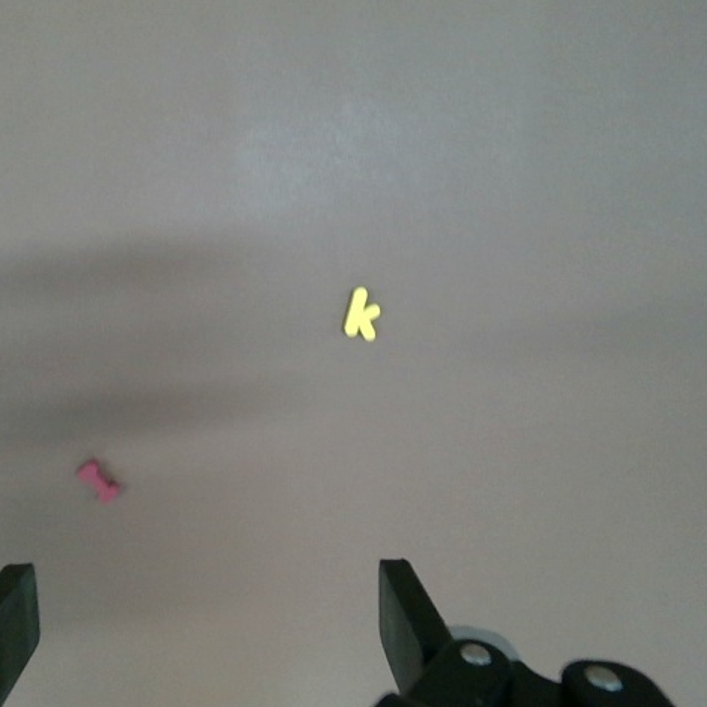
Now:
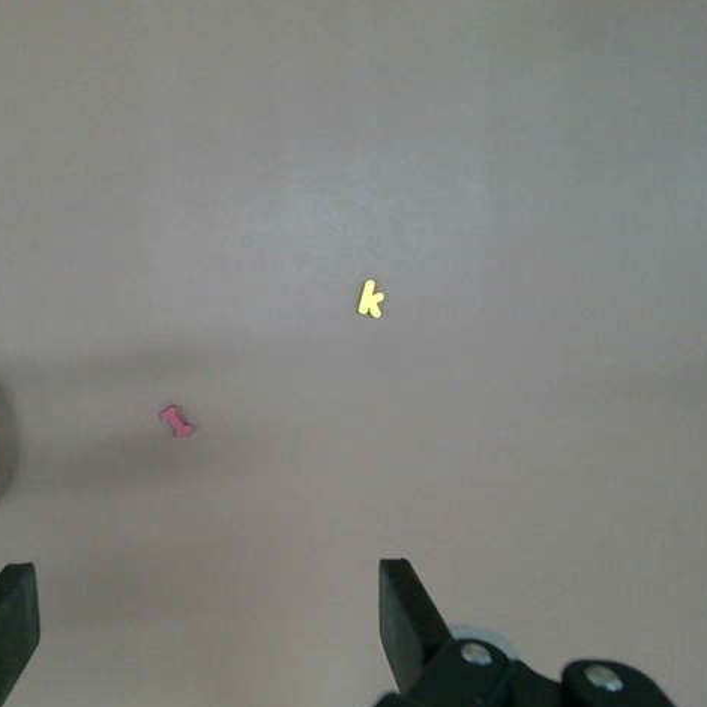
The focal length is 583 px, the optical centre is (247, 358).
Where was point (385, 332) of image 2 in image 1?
[379, 359]
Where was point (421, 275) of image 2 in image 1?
[431, 279]
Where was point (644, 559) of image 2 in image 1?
[700, 627]
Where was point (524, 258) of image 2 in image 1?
[575, 254]
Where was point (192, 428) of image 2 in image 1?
[121, 488]
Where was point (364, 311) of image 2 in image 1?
[352, 331]
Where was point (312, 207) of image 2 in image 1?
[279, 185]
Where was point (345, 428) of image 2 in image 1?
[326, 483]
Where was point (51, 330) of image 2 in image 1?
out of view
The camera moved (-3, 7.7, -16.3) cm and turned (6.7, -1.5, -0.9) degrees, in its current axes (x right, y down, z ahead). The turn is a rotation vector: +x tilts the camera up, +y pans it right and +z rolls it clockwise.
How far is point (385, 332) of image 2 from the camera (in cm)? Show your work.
Match in image 1: (379, 359)
Lens distortion: small
Corrected for the turn = (379, 359) rotated by (-6.7, 1.5, 0.9) degrees = (396, 430)
Parallax in y = 430 - 332 = 98 px
Pixels from centre = 430 - 358 = 72 px
Depth = (focal length * move down - pixels from centre * move ahead) / parallax = (583 * 7.7 - 72 * (-16.3)) / 98 = (4489.1 - (-1173.6)) / 98 = 5662.7 / 98 = 57.8 cm
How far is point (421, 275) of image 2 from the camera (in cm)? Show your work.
Match in image 1: (431, 279)
Lens distortion: small
Corrected for the turn = (431, 279) rotated by (-6.7, 1.5, 0.9) degrees = (447, 350)
Parallax in y = 350 - 275 = 75 px
Pixels from centre = 350 - 358 = -8 px
Depth = (focal length * move down - pixels from centre * move ahead) / parallax = (583 * 7.7 - (-8) * (-16.3)) / 75 = (4489.1 - 130.4) / 75 = 4358.7 / 75 = 58.1 cm
